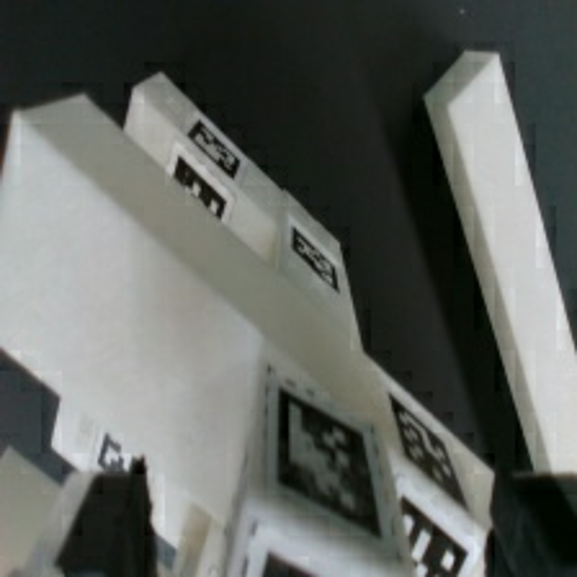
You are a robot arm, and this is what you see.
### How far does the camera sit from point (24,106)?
17.5 cm

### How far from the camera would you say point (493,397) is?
20.2 cm

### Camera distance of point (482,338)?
19.6 cm

